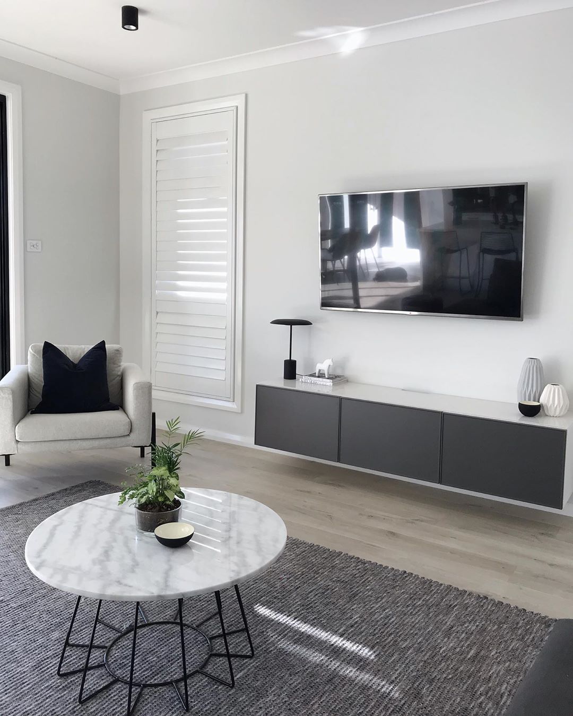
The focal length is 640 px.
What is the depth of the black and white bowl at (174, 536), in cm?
199.1
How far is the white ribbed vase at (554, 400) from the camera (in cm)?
325.8
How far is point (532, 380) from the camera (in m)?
3.355
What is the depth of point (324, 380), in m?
4.043
